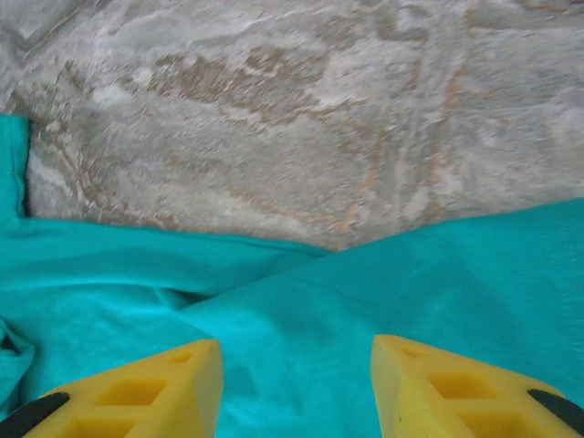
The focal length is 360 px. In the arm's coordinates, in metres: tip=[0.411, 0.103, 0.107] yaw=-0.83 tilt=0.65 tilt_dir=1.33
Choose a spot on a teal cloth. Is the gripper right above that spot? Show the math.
Teal cloth: at (487, 289)
Going straight down, the gripper lands at: (360, 310)
Error right in the picture ≈ 0.053 m
Error up in the picture ≈ 0.009 m
Picture right, in the arm's axes = (cos(yaw), sin(yaw)) = (cos(-0.83), sin(-0.83)) = (0.675, -0.738)
Picture up, in the arm's axes = (-sin(yaw), cos(yaw)) = (0.738, 0.675)
Move = error right · picture right + error up · picture up = 0.053 · (0.675, -0.738) + 0.009 · (0.738, 0.675) = (0.042, -0.033) m
Target = tip + move = (0.411, 0.103) + (0.042, -0.033) = (0.453, 0.070) m
Distance to move = √(0.042² + (-0.033)²) = 0.053 m
Lined up (within 0.02 m)? 0.053 ≥ 0.02, so no
